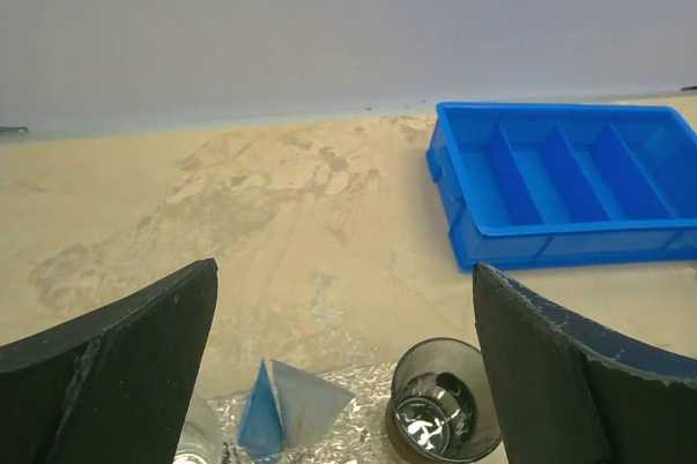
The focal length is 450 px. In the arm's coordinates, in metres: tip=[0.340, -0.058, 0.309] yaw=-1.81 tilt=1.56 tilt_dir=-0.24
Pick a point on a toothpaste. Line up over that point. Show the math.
Toothpaste: at (282, 409)
Going straight down, the gripper lands at: (325, 404)
Offset right in the picture ≈ -0.026 m
Offset up in the picture ≈ 0.007 m
Picture right, in the arm's axes = (cos(yaw), sin(yaw)) = (cos(-1.81), sin(-1.81)) = (-0.237, -0.972)
Picture up, in the arm's axes = (-sin(yaw), cos(yaw)) = (0.972, -0.237)
Move = offset right × picture right + offset up × picture up = -0.026 × (-0.237, -0.972) + 0.007 × (0.972, -0.237) = (0.013, 0.024) m
New position = tip + move = (0.340, -0.058) + (0.013, 0.024) = (0.353, -0.034) m
Distance to move = √(0.013² + 0.024²) = 0.027 m
Lined up before moving (within 0.02 m)? 0.027 ≥ 0.02, so no
